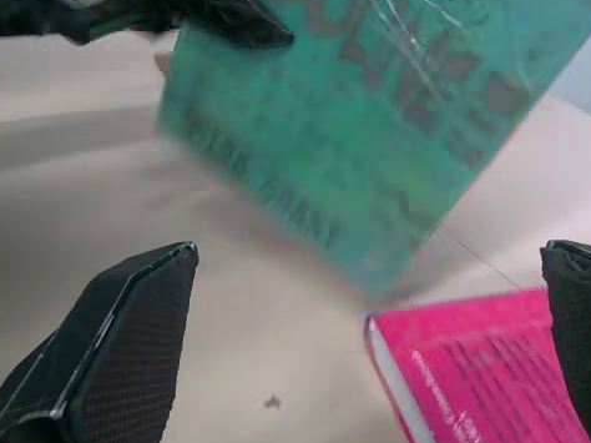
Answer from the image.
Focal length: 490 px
the spot at pixel 473,358 depth estimate - 263 mm
farther item, the spot at pixel 410,199 vs the spot at pixel 288,286 - the spot at pixel 288,286
the spot at pixel 178,4 observed depth - 259 mm
camera range to the spot at pixel 479,387 - 249 mm
the spot at pixel 178,4 → the spot at pixel 479,387 length - 255 mm
the spot at pixel 430,348 z distance from camera - 265 mm
